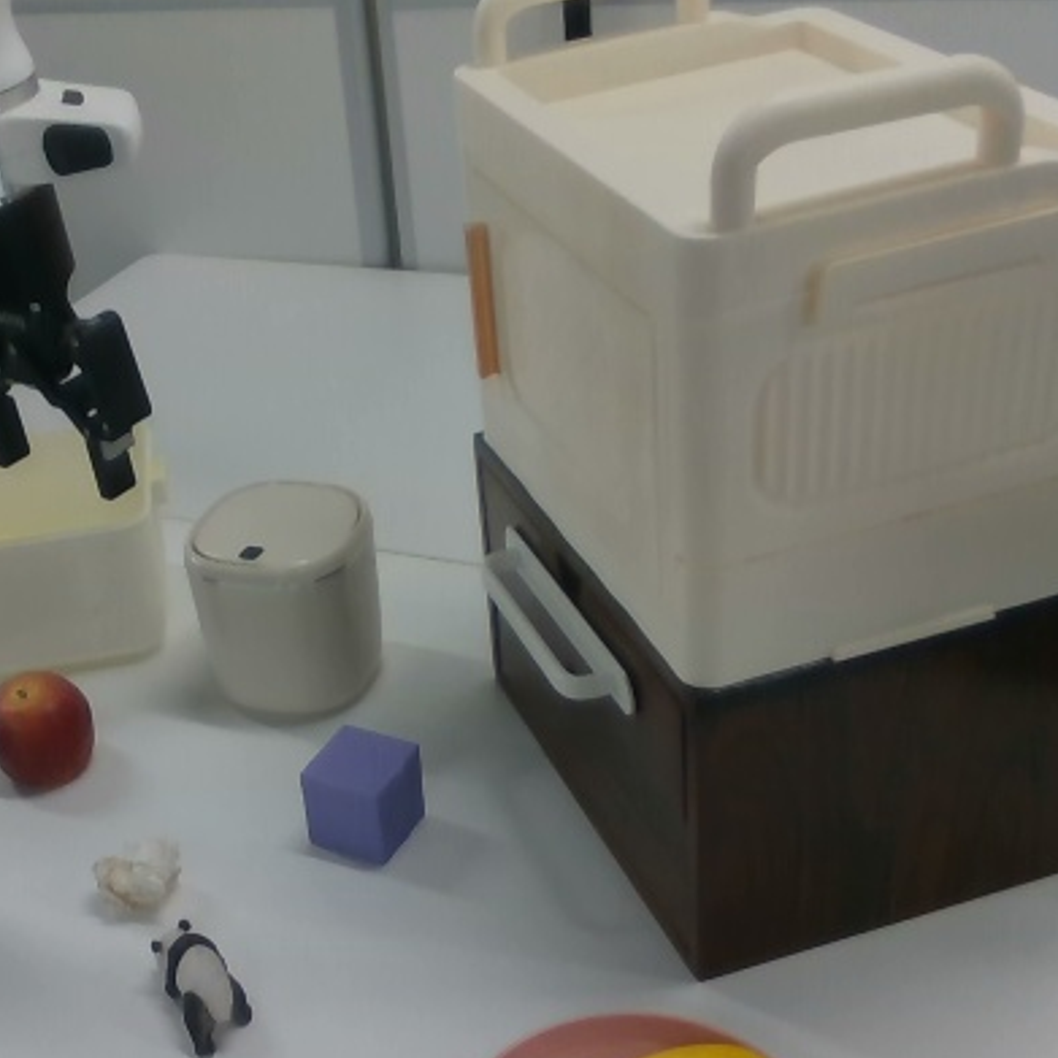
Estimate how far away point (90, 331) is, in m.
0.82
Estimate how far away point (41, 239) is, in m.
0.82
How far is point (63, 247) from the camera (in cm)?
83.6
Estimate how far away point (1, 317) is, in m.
0.86
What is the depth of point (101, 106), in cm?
79.3
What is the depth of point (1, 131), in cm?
77.5
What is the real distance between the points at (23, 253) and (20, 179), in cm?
3.8
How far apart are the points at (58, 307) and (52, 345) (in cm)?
1.9
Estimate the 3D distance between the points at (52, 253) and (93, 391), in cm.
7.2
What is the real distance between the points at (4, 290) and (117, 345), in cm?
6.2
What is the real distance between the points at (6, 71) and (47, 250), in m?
0.09
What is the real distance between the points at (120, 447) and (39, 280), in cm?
9.7
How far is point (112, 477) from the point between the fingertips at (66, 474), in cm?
5.3
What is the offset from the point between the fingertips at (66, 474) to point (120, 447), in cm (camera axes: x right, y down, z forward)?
3.6, -1.0, -4.8
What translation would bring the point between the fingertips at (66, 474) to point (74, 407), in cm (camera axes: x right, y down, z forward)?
1.5, -2.9, -6.5
